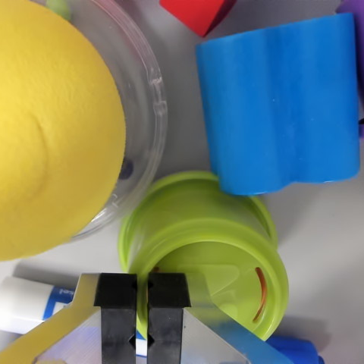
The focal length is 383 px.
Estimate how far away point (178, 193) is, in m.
0.12
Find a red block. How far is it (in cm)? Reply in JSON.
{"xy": [197, 11], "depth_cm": 9.8}
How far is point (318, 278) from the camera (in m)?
0.15
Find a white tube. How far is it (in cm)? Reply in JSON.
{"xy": [23, 303], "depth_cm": 12.9}
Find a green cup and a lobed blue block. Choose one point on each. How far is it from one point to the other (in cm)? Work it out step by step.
Green cup: pixel (203, 243), depth ≈ 10.6 cm
Lobed blue block: pixel (281, 102), depth ≈ 9.7 cm
Gap across the image ≈ 4.1 cm
Depth gap = 10.6 - 9.7 = 0.9 cm
Total distance = sqrt(gap across the image^2 + depth gap^2) = sqrt(4.1^2 + 0.9^2) = 4.2 cm
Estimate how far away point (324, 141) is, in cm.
9.5
